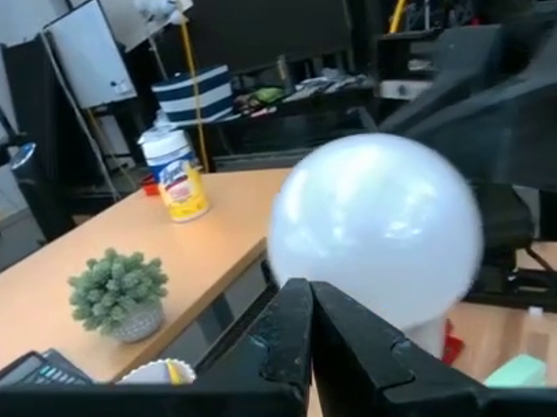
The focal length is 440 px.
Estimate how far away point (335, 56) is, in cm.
328.2
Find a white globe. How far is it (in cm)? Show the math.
Pixel: (375, 215)
Endpoints: (282, 188), (480, 262)
Size in pixels = √((480 - 282)² + (262 - 188)²) = 211 px
Real size ≈ 5.9 cm
Depth = focal length · real size / size in pixels = 440 · 5.9 / 211 = 12.3 cm
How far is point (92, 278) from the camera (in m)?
0.664
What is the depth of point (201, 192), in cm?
114.1
